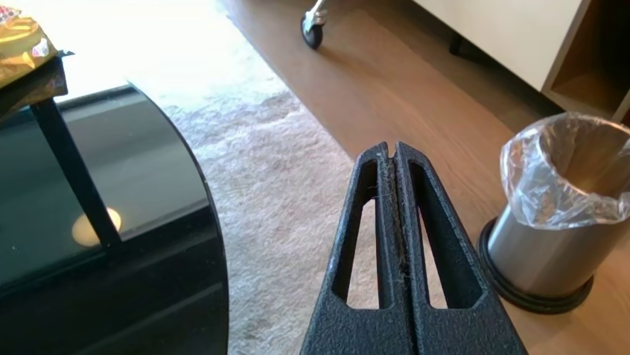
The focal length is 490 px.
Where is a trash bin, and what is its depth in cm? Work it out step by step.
Position in the image: (585, 171)
Opposite edges: (550, 313), (603, 119)
Apparent size = √((603 - 550)² + (313 - 119)²) = 201 px
Real size ≈ 35.5 cm
Distance = focal length × real size / apparent size = 490 × 35.5 / 201 = 86.5 cm
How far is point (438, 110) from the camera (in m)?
1.279
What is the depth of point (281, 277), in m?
0.903
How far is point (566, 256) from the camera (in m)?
0.794
